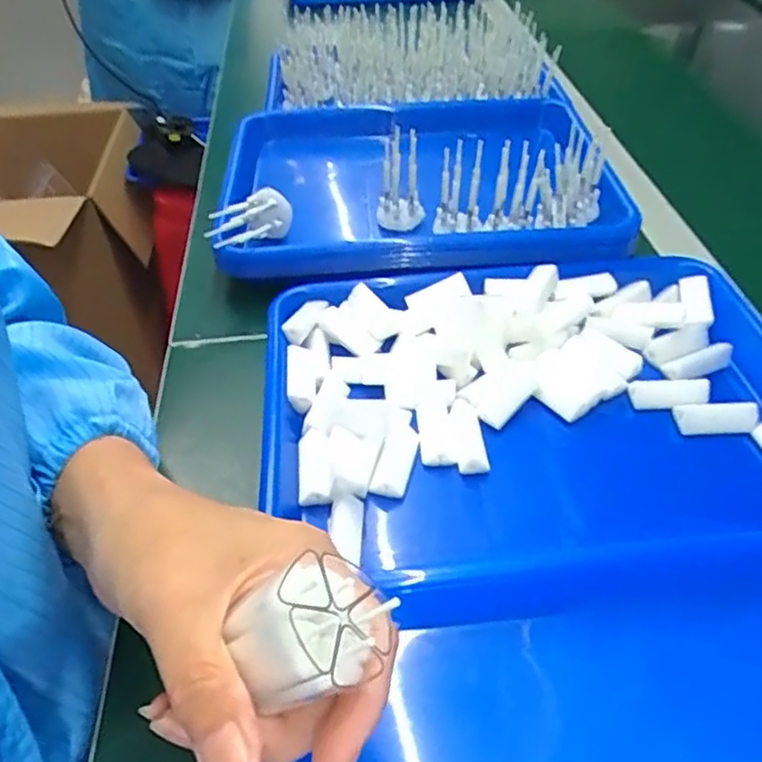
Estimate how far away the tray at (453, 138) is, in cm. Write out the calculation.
Endpoints: (218, 201), (618, 179)
Physical span ≈ 35.4 cm
Span in pixels = √((618 - 218)² + (201 - 179)²) = 401 px
Focal length ≈ 640 px
Depth = focal length · physical span / span in pixels = 640 · 35.4 / 401 = 56.5 cm
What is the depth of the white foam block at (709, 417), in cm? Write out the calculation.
Endpoints: (673, 420), (758, 417)
Physical span ≈ 5.2 cm
Span in pixels = √((758 - 673)² + (420 - 417)²) = 85 px
Depth = focal length · physical span / span in pixels = 640 · 5.2 / 85 = 39.2 cm
